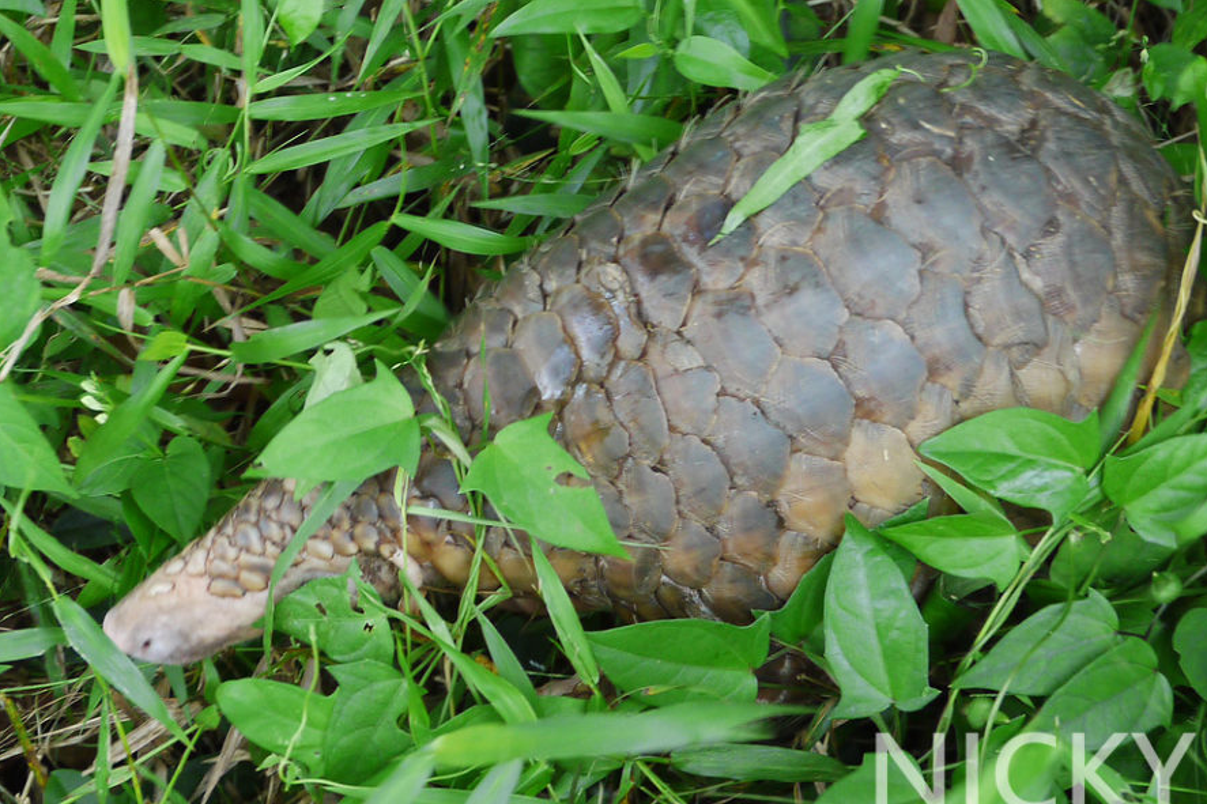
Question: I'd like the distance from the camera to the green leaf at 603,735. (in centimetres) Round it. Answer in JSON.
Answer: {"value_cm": 59}

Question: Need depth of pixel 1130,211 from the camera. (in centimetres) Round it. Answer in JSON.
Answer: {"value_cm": 64}

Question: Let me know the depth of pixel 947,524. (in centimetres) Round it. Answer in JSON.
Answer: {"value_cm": 61}

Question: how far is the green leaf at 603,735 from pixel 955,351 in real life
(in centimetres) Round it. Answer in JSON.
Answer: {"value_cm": 18}

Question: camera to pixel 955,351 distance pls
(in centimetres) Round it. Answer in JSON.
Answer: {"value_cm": 61}

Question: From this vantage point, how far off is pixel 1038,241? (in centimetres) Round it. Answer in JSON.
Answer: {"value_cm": 62}

